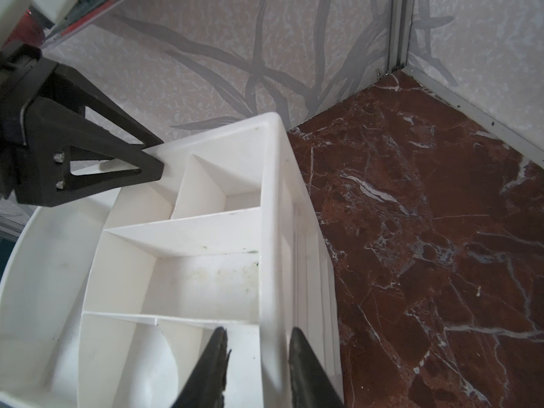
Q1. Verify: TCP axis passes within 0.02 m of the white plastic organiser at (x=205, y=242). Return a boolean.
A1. false

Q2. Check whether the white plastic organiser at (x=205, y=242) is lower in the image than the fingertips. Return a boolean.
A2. false

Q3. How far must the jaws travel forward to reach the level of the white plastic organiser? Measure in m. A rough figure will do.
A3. 0.07 m

